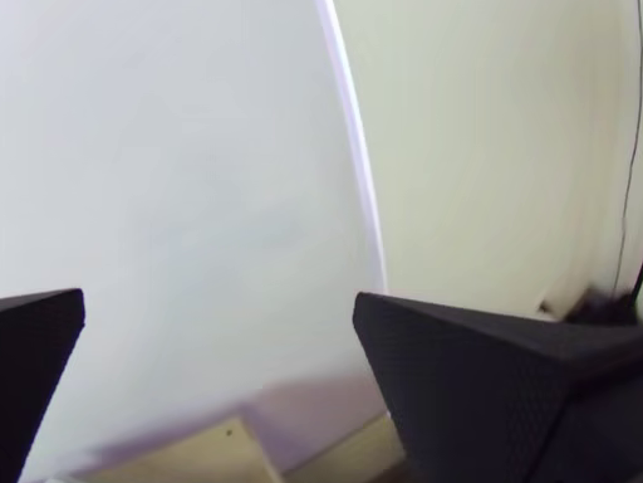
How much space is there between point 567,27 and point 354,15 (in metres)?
0.53

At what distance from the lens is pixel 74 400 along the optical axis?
44.0 cm

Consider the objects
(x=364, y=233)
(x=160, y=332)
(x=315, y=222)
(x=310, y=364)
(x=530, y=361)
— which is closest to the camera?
(x=530, y=361)

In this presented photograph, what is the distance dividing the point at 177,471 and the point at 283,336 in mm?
228

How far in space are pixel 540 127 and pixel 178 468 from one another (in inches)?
31.14

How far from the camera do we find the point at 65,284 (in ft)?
1.24

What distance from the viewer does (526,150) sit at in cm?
70.3

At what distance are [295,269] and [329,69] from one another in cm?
23.8

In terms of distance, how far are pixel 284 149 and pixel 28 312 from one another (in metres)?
0.40

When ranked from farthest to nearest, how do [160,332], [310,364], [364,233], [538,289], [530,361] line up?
[538,289]
[310,364]
[364,233]
[160,332]
[530,361]

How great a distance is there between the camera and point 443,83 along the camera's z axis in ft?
1.72

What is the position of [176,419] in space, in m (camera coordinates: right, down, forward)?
(-0.185, 0.250, 0.535)

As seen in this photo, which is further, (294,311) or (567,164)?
(567,164)

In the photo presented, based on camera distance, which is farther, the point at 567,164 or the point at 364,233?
the point at 567,164

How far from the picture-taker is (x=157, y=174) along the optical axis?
15.09 inches

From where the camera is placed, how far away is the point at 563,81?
0.70 metres

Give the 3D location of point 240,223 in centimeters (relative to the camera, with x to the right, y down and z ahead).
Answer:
(-8.7, -1.9, 45.8)

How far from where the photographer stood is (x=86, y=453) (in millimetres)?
484

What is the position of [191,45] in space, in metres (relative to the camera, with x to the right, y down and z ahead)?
(-0.111, -0.175, 0.344)

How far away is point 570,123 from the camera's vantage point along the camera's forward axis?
2.552ft

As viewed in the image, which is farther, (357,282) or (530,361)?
(357,282)

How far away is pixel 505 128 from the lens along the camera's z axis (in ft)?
2.10

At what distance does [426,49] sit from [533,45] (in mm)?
274
